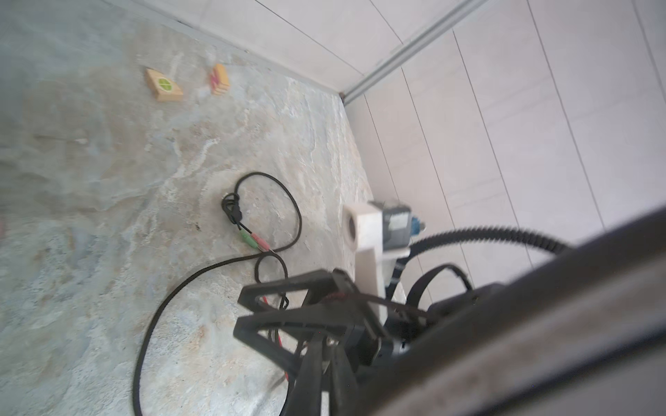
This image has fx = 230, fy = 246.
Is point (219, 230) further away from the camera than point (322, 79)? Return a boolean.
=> false
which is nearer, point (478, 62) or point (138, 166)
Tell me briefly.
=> Looks like point (138, 166).
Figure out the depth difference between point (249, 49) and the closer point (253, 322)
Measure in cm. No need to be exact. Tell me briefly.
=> Around 30 centimetres, I think.
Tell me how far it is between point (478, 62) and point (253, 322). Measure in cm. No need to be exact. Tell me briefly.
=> About 71 centimetres.
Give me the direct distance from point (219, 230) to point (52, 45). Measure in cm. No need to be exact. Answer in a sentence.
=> The distance is about 23 centimetres.
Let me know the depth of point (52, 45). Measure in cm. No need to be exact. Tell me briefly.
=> Looks like 23 centimetres.
